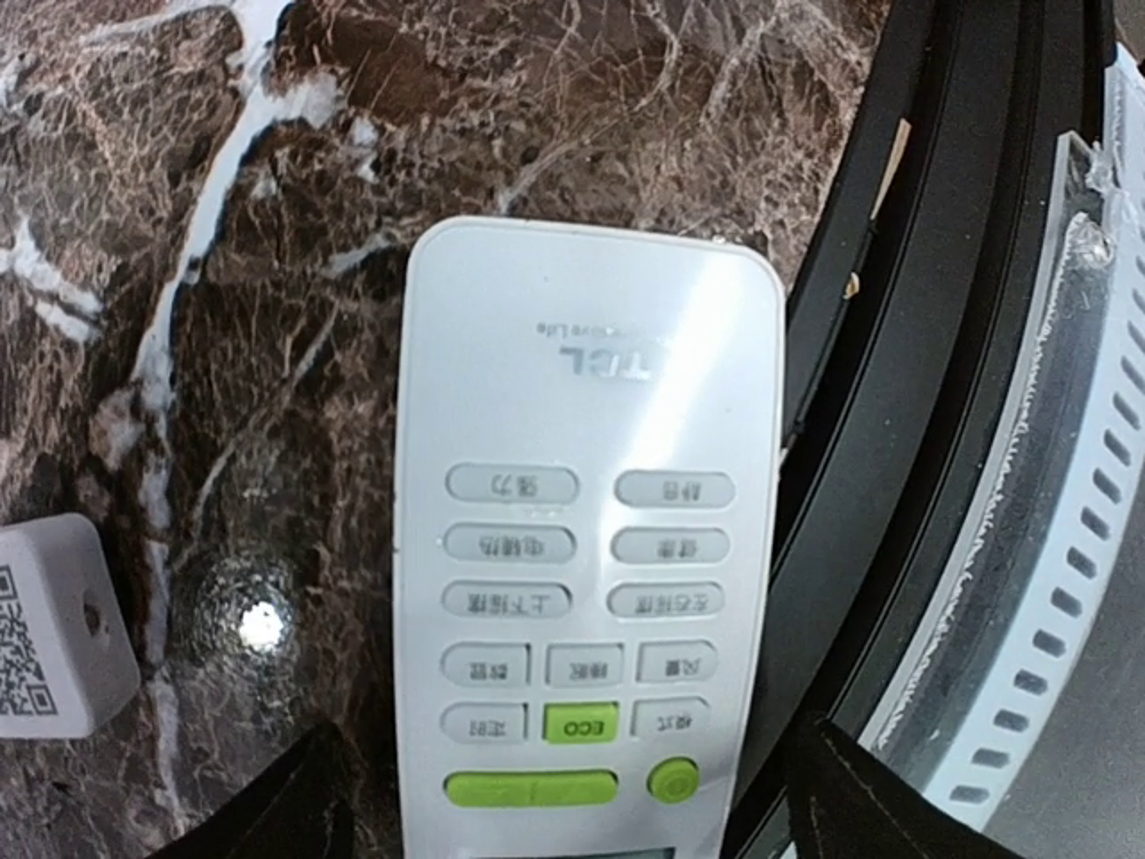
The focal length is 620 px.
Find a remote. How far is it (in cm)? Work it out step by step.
Pixel: (591, 383)
Edge pixels: (394, 535), (768, 552)
Apparent span = sqrt((768 - 394)^2 + (552 - 535)^2) = 374 px
True span ≈ 5.3 cm
Distance = focal length * true span / apparent span = 620 * 5.3 / 374 = 8.8 cm
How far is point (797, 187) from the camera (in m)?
0.102
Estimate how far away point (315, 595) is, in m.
0.094
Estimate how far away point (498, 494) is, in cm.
8.0
